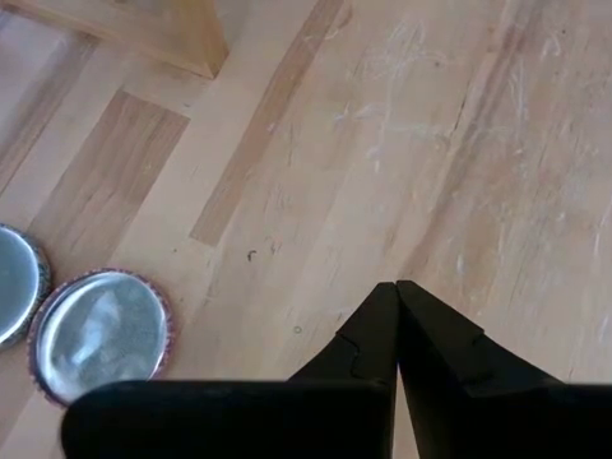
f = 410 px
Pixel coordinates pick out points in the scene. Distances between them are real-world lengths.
The Euclidean distance from the point at (482, 247) to the point at (542, 268) measures 1.2 in.
The direct distance between the point at (19, 409) and the point at (411, 316) works out to 7.5 in.
Between the point at (411, 316) and the point at (575, 351), the one closer to the camera is the point at (411, 316).
From where the picture was taken, the point at (151, 65) is about 9.3 in away.
The range from the camera to the point at (542, 268) is 7.7 in.
